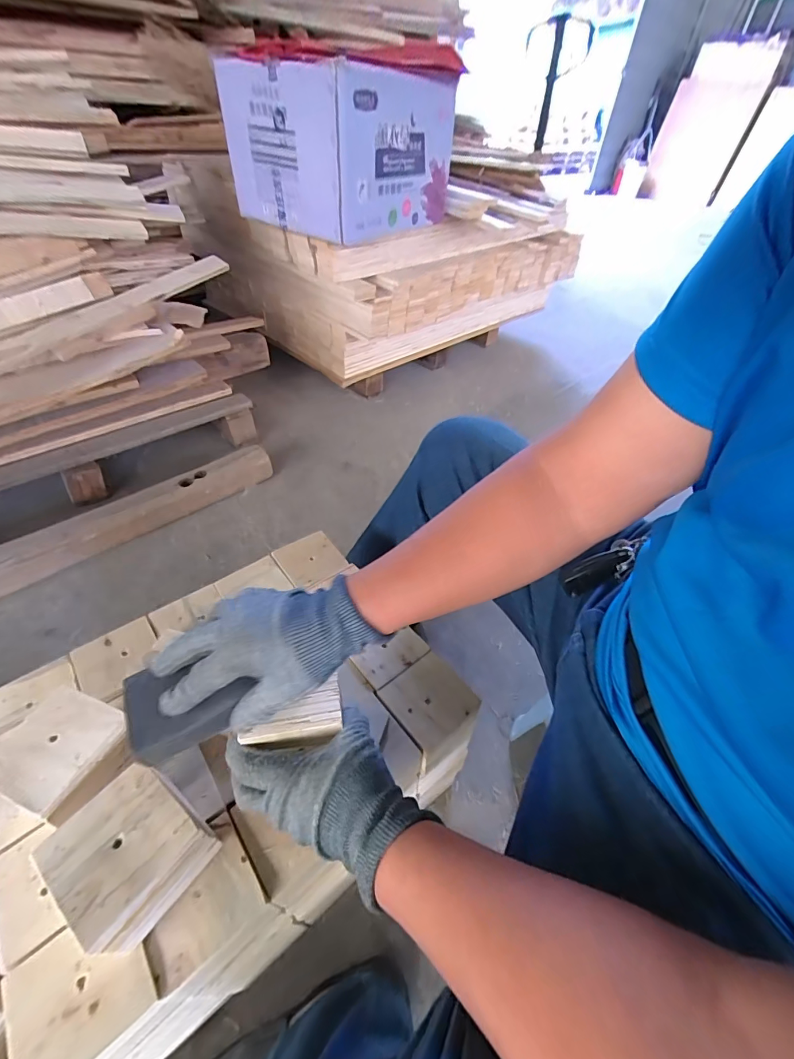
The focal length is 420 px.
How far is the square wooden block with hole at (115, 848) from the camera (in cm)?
35.7
